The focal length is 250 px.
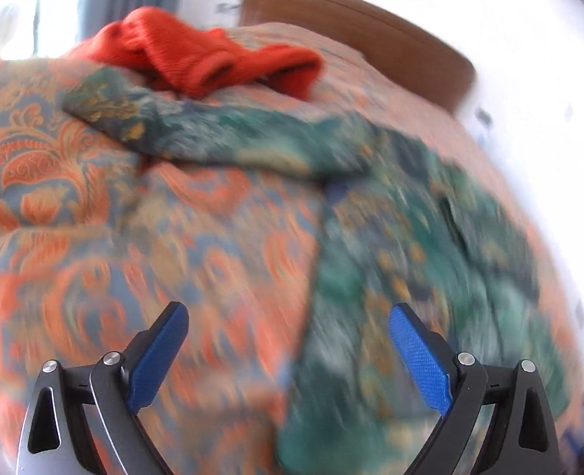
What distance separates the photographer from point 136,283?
15.5cm

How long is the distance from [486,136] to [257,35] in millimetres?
2009

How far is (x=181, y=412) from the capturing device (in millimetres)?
117

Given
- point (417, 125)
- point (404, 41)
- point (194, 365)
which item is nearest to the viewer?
point (194, 365)

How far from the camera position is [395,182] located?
1.063 ft

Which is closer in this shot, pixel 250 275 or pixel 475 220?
pixel 250 275

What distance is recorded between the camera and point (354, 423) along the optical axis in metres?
0.125

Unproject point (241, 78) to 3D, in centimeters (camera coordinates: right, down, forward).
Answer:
(-9.9, -31.4, 42.2)

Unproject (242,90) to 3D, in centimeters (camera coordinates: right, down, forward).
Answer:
(-9.6, -28.8, 43.1)

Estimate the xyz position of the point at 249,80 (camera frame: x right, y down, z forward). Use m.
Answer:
(-0.087, -0.325, 0.451)

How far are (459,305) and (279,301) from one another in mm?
187

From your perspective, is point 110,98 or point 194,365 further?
point 110,98

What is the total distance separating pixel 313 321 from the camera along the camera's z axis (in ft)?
0.585

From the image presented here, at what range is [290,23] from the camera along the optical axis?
48.96 inches

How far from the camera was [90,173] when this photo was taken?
0.557ft

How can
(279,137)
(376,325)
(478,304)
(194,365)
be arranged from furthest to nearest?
1. (279,137)
2. (478,304)
3. (376,325)
4. (194,365)

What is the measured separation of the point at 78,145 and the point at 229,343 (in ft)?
0.755

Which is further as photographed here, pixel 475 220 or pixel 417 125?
pixel 417 125

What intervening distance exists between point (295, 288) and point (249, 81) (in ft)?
1.499

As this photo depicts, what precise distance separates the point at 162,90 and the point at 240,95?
5.68 inches

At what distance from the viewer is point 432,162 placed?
1.444ft

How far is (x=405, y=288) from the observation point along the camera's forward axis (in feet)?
0.665

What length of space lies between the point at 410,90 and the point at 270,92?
150.7 centimetres
